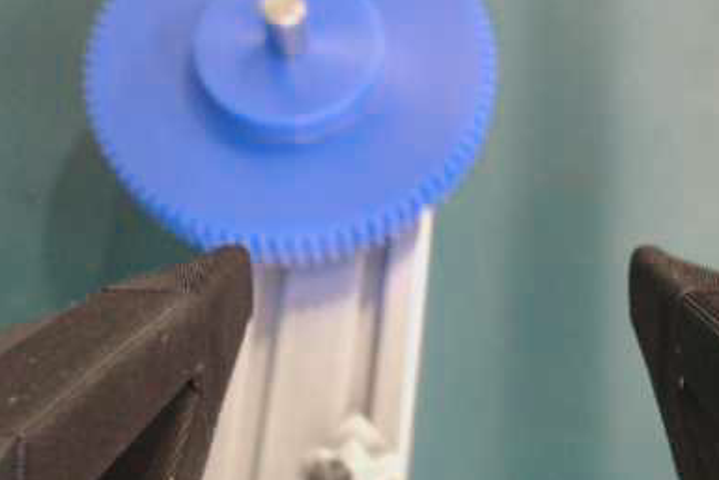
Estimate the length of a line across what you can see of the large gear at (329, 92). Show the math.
Actual size ≈ 12.4 cm
Edges: (93, 35), (486, 130)
Size in pixels = √((486 - 93)² + (130 - 35)²) = 404 px
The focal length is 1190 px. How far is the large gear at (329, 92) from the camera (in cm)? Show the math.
Depth = focal length · actual size / size in pixels = 1190 · 12.4 / 404 = 36.5 cm
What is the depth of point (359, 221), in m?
0.343
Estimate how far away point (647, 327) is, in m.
0.156
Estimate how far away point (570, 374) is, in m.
0.371
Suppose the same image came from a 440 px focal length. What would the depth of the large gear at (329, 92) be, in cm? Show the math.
Depth = focal length · actual size / size in pixels = 440 · 12.4 / 404 = 13.5 cm
